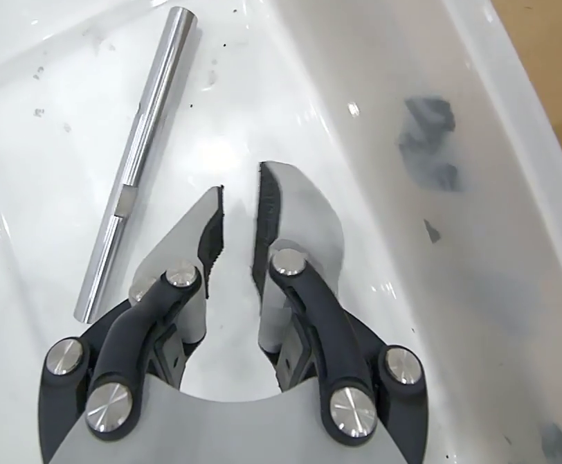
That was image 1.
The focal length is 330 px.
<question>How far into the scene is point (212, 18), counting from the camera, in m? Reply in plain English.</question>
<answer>Depth: 0.149 meters.</answer>
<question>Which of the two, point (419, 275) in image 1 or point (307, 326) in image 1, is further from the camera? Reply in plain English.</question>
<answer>That would be point (419, 275) in image 1.</answer>
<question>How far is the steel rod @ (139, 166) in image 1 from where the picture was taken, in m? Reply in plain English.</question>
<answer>Around 0.155 meters.</answer>
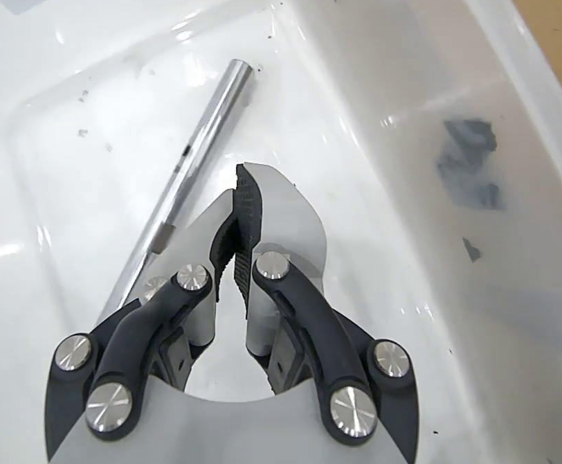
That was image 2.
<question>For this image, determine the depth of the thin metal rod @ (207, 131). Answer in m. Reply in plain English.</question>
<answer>I'd say 0.164 meters.</answer>
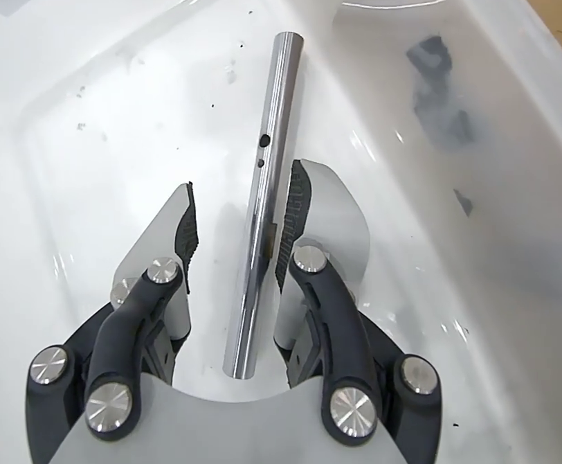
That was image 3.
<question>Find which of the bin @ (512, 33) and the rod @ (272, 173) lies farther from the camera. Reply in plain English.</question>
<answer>The rod.</answer>
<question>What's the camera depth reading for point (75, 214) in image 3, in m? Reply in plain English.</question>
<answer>0.174 meters or so.</answer>
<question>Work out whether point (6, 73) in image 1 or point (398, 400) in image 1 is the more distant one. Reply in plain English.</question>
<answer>Point (6, 73) in image 1 is deeper.</answer>
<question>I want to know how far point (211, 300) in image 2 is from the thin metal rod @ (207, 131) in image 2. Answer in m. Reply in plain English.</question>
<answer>Close to 0.106 meters.</answer>
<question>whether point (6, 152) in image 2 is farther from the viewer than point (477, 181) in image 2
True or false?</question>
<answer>True.</answer>
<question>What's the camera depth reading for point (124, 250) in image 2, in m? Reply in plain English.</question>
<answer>Depth: 0.168 meters.</answer>
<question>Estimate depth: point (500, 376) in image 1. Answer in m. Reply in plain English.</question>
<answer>The camera is 0.121 meters from point (500, 376) in image 1.</answer>
